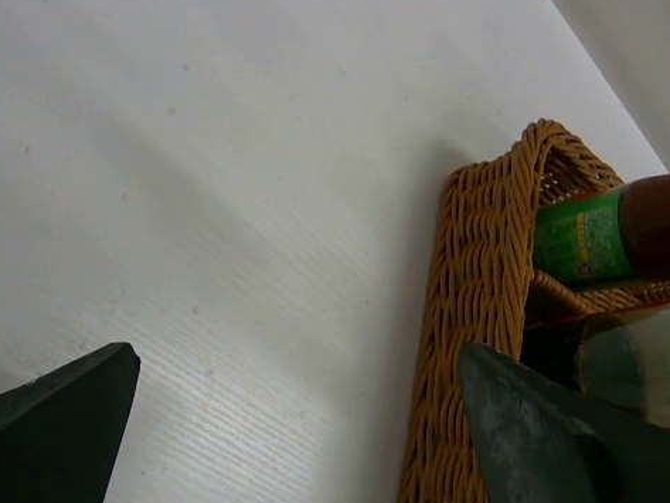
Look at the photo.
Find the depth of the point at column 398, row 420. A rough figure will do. 28 centimetres
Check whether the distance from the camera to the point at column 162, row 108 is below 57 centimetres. Yes
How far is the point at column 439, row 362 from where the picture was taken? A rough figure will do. 28 centimetres
